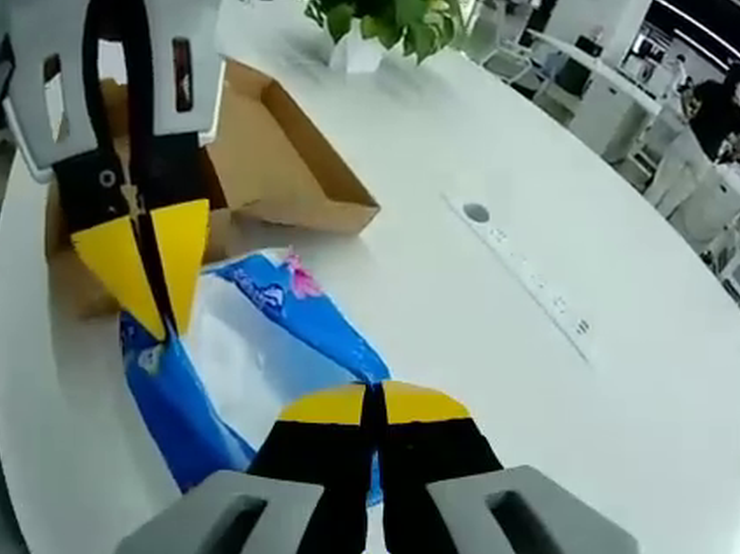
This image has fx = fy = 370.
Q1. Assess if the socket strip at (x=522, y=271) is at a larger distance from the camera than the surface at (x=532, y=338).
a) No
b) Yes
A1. b

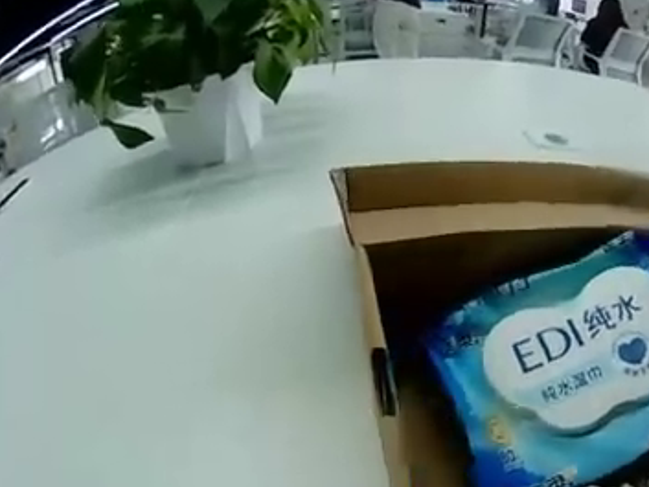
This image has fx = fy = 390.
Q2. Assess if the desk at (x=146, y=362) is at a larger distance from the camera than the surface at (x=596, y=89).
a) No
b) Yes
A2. a

